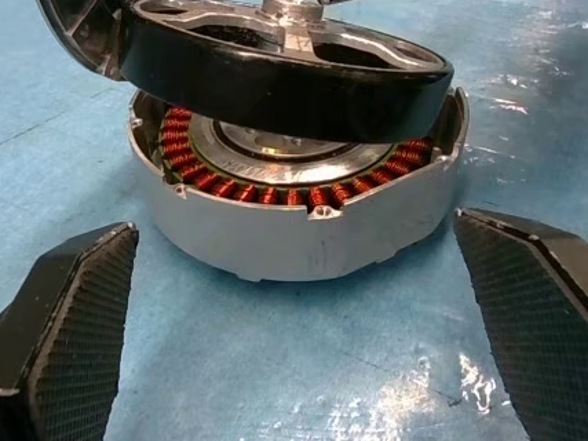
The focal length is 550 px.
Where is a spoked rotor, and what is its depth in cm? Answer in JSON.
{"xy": [285, 66], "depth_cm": 10.3}
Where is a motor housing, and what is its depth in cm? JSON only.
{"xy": [299, 218], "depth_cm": 11.5}
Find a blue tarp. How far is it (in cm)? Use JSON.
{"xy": [519, 88], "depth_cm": 20.9}
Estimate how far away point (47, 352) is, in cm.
6.7
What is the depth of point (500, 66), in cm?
22.4
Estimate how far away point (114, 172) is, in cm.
18.1
